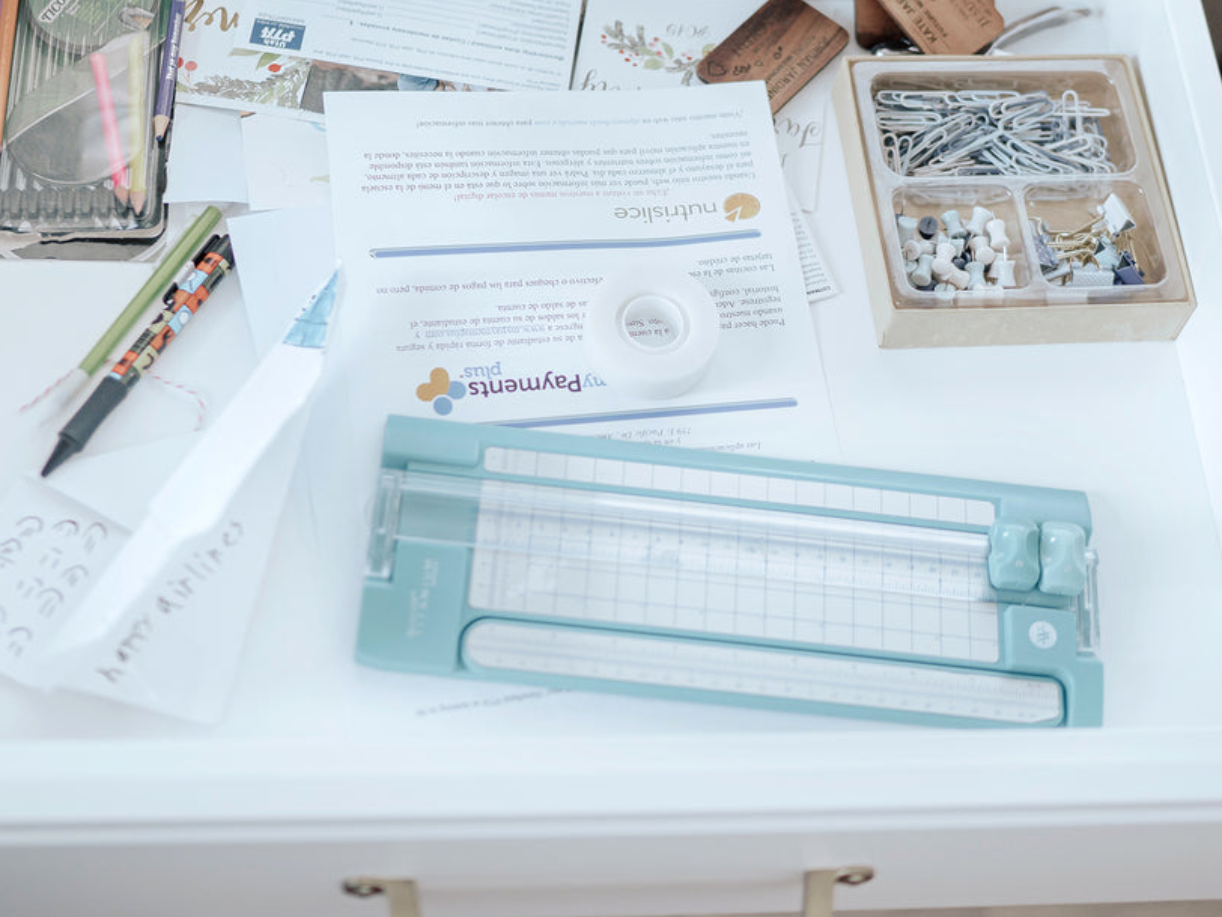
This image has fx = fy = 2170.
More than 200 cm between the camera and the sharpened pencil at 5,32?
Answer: No.
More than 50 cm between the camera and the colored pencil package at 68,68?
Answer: Yes.
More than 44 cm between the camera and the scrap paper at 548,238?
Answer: Yes.
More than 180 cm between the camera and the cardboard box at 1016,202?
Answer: No.
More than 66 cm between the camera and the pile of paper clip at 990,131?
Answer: Yes.
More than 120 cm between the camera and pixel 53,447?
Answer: No.
